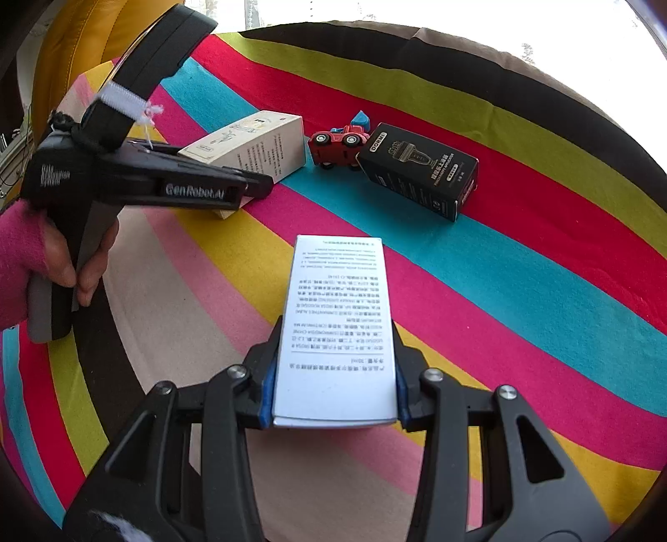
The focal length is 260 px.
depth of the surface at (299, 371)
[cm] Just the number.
8.3

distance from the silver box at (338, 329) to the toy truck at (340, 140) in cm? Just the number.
16.4

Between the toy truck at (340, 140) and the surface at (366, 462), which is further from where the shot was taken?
toy truck at (340, 140)

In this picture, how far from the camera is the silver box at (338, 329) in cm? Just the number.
9.2

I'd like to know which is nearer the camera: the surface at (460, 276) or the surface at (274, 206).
surface at (460, 276)

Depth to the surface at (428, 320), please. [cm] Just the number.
13.3

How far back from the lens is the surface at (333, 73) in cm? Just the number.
23.5

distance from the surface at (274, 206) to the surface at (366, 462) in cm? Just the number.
17.8

